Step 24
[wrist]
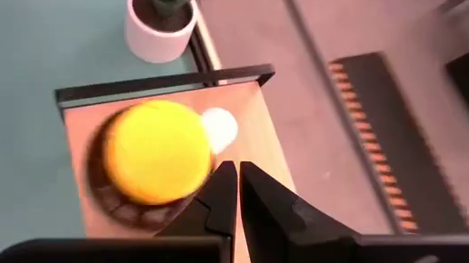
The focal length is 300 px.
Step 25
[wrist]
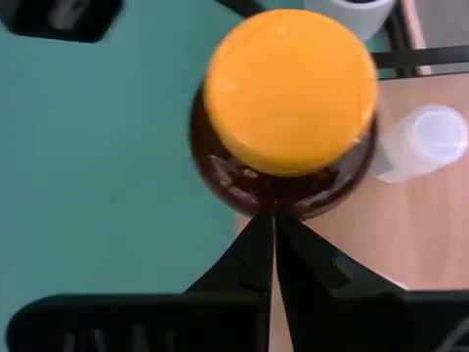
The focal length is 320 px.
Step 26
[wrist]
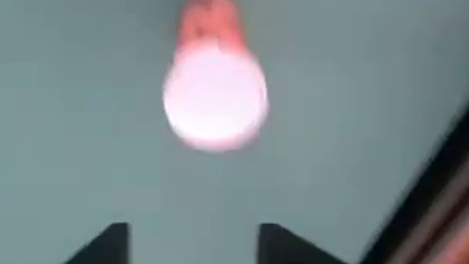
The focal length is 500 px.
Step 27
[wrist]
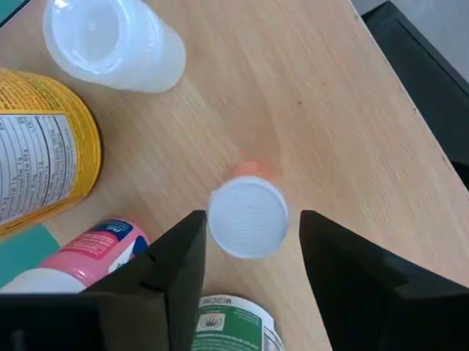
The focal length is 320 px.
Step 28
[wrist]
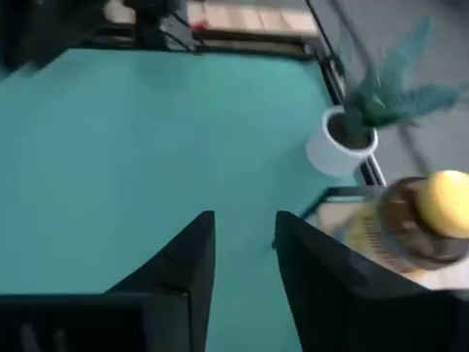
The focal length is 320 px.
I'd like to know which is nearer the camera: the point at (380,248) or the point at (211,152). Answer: The point at (380,248)
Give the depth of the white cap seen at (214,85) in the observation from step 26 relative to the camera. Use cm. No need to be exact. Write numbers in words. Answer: Thirteen centimetres
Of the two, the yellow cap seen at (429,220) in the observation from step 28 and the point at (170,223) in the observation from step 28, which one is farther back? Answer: The point at (170,223) in the observation from step 28
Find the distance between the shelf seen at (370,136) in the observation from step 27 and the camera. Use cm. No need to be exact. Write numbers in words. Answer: Fifteen centimetres
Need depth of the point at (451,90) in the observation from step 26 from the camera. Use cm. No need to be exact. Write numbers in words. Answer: Nineteen centimetres
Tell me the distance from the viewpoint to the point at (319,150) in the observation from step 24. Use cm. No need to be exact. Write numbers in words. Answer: One hundred sixty-two centimetres
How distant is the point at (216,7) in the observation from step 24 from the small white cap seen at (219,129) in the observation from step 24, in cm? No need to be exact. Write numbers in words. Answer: One hundred sixty-eight centimetres
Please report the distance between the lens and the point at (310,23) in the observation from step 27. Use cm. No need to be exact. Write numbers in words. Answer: Fourteen centimetres
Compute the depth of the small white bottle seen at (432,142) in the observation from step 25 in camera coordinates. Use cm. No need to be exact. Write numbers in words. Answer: Fifteen centimetres
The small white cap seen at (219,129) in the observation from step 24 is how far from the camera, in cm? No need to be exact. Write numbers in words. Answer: Twenty-three centimetres
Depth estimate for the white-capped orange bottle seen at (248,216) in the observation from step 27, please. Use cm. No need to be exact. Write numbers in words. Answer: Nine centimetres
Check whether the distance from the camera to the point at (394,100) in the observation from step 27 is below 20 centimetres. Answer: Yes
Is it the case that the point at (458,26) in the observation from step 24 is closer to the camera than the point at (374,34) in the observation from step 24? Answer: No
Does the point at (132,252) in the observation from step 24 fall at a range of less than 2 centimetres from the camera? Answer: No
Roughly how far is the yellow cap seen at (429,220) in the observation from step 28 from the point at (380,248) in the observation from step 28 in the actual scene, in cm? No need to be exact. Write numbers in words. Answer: Four centimetres
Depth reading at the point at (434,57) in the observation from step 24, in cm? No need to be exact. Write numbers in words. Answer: Two hundred thirty-two centimetres
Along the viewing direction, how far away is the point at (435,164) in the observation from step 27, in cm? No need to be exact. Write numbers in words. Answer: Fifteen centimetres
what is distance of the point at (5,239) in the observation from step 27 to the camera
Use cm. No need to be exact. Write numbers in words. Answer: Twelve centimetres
